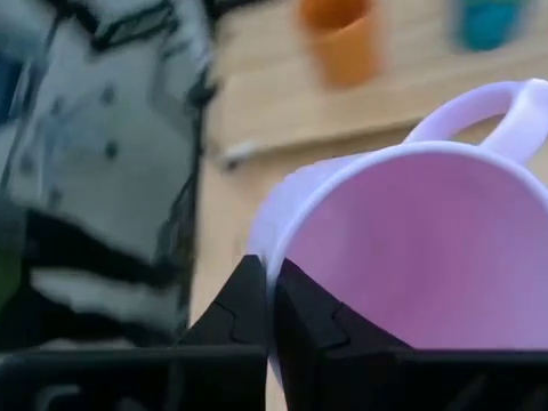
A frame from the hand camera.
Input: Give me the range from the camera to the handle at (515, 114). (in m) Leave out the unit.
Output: 0.116
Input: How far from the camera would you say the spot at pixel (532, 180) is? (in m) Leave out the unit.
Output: 0.103
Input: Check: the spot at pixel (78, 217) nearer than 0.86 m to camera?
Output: No
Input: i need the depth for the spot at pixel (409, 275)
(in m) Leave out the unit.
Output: 0.152
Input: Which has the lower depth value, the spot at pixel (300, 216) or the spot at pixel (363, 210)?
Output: spot at pixel (300, 216)
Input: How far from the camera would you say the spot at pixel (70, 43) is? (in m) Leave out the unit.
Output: 2.241
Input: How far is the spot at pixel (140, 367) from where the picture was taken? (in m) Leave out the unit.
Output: 0.033
